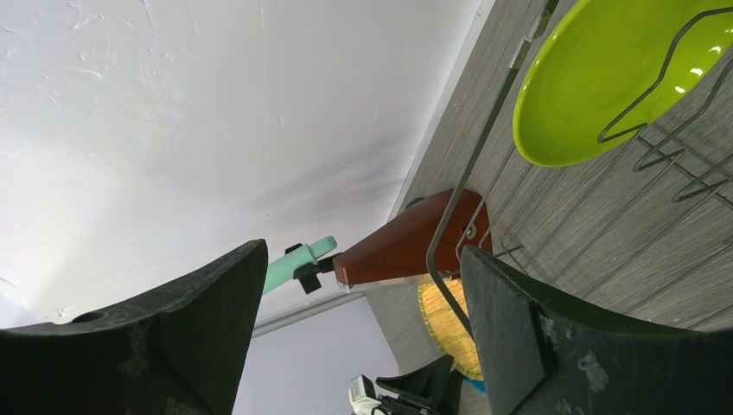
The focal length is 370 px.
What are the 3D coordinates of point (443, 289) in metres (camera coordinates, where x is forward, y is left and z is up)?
(0.407, -0.082, -0.088)

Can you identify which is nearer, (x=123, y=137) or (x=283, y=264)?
(x=123, y=137)

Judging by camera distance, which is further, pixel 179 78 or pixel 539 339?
pixel 179 78

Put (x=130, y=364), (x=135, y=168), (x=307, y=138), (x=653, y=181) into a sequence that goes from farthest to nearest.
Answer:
1. (x=307, y=138)
2. (x=135, y=168)
3. (x=653, y=181)
4. (x=130, y=364)

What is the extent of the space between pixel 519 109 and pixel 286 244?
1.790 feet

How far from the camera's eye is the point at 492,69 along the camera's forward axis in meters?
0.414

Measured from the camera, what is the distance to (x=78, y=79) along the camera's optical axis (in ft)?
1.009

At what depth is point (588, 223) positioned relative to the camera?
1.158ft

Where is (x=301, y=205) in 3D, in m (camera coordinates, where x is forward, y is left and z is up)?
(0.605, 0.109, 0.005)

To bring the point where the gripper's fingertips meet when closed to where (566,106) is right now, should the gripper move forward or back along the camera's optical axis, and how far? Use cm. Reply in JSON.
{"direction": "forward", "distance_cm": 8.0}

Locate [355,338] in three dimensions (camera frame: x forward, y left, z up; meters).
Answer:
(1.008, 0.036, -0.350)

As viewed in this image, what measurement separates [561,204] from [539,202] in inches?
1.03

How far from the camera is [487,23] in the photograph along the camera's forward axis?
40.3 centimetres

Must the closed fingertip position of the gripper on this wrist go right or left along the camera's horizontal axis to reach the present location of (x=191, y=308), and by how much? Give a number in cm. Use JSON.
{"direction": "left", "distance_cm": 3.8}

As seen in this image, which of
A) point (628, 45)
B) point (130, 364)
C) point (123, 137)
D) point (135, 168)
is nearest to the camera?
point (130, 364)

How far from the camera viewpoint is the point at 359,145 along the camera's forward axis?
21.27 inches

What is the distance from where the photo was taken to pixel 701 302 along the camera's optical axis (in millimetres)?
284

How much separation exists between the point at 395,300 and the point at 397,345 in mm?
138

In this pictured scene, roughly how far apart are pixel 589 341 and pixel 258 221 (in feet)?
1.869

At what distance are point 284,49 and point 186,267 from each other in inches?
16.29

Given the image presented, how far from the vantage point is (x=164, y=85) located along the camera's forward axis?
0.343 meters

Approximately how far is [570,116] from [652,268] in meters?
0.172

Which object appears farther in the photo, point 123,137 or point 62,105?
point 123,137

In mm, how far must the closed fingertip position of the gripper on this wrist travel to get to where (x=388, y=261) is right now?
298

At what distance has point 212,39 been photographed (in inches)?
12.89

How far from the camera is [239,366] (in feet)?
0.390

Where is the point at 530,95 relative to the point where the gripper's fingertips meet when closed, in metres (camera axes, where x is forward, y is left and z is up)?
(0.059, -0.094, 0.080)
